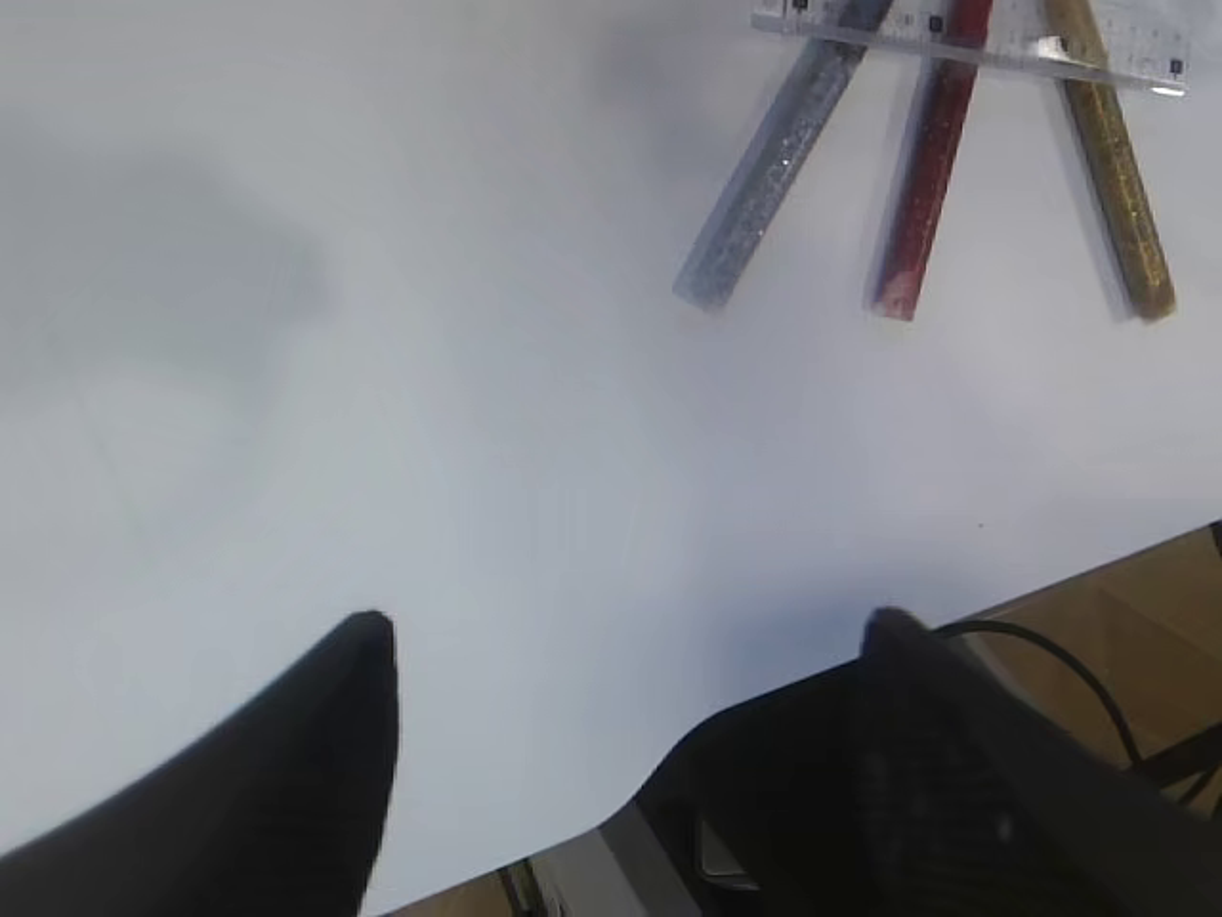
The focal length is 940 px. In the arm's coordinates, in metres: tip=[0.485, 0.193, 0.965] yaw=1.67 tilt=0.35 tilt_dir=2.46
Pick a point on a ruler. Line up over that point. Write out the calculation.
Ruler: pixel (1142, 39)
Going straight down, the gripper lands at: (475, 449)
Gap right in the image ~ 0.253 m
Gap up in the image ~ 0.149 m
Image right, in the arm's axes = (cos(yaw), sin(yaw)) = (cos(1.67), sin(1.67)) = (-0.099, 0.995)
Image up, in the arm's axes = (-sin(yaw), cos(yaw)) = (-0.995, -0.099)
Move = gap right * image right + gap up * image up = 0.253 * (-0.099, 0.995) + 0.149 * (-0.995, -0.099) = (-0.173, 0.237) m
Target = tip + move = (0.485, 0.193) + (-0.173, 0.237) = (0.312, 0.430) m
Length of the move = sqrt((-0.173)**2 + 0.237**2) = 0.293 m
Lined up already (within 0.02 m)? 0.293 >= 0.02, so no
